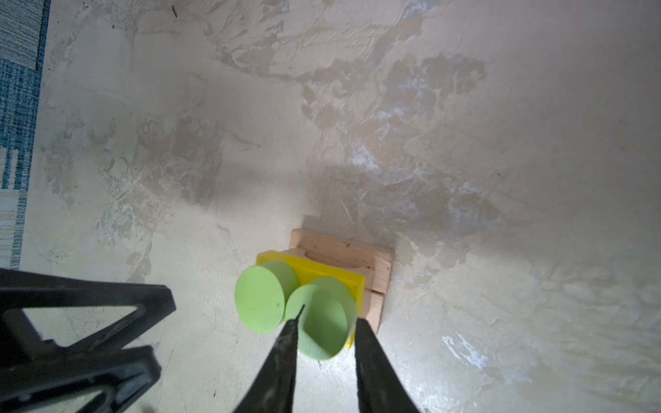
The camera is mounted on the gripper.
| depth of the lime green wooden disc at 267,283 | 11.1 cm |
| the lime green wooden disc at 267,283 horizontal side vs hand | left |
